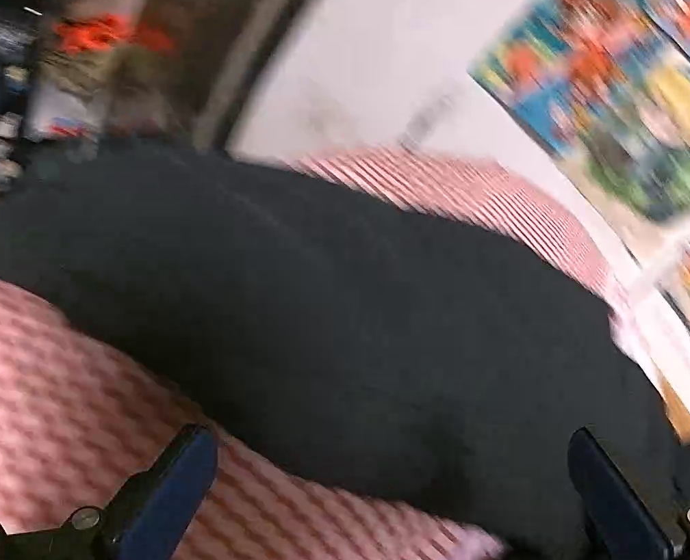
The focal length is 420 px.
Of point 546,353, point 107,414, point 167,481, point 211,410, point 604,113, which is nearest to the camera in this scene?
point 167,481

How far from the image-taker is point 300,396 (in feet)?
0.500

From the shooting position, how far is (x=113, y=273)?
0.145m

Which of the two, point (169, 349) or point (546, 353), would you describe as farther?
point (546, 353)

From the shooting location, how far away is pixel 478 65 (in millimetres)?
729

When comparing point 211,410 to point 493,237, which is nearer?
point 211,410

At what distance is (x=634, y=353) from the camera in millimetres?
408

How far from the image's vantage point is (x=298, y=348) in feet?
0.528

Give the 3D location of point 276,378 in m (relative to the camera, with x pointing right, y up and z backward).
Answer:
(-0.026, -0.036, -0.152)

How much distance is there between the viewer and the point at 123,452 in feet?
0.395

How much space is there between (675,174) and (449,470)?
0.725 meters

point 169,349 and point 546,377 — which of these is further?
point 546,377

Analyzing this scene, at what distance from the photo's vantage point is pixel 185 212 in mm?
167

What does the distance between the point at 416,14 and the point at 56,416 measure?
93.0 centimetres

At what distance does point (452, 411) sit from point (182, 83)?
1.323 meters

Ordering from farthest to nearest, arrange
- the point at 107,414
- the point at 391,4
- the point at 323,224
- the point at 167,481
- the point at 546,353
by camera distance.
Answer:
the point at 391,4 → the point at 546,353 → the point at 323,224 → the point at 107,414 → the point at 167,481

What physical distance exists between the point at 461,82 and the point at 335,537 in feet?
2.697

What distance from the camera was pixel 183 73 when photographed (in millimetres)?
1149

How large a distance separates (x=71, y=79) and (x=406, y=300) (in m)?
1.656

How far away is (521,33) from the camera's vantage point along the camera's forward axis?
2.173 ft

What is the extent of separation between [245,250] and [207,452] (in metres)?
0.085

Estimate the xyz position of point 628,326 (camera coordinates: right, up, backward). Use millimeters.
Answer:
(333, -51, -416)

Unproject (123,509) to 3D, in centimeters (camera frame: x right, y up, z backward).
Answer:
(-4.6, -4.5, -6.8)
